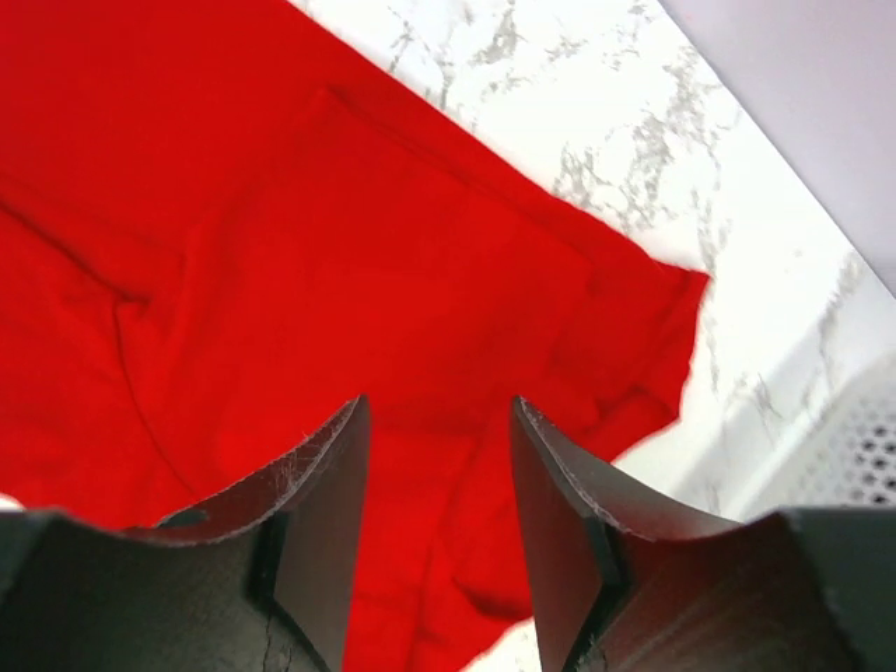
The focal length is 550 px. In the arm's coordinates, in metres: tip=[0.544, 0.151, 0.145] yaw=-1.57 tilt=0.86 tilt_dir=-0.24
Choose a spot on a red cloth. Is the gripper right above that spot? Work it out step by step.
Red cloth: at (254, 237)
Spot straight below the gripper: (372, 370)
Offset right in the picture ~ -0.053 m
Offset up in the picture ~ 0.063 m
Picture right, in the arm's axes = (cos(yaw), sin(yaw)) = (cos(-1.57), sin(-1.57)) = (0.001, -1.000)
Picture up, in the arm's axes = (-sin(yaw), cos(yaw)) = (1.000, 0.001)
Move = offset right * picture right + offset up * picture up = -0.053 * (0.001, -1.000) + 0.063 * (1.000, 0.001) = (0.063, 0.053) m
New position = tip + move = (0.544, 0.151) + (0.063, 0.053) = (0.607, 0.204) m
Length of the move = sqrt(0.063**2 + 0.053**2) = 0.082 m
Lined up (within 0.02 m)? 0.082 >= 0.02, so no
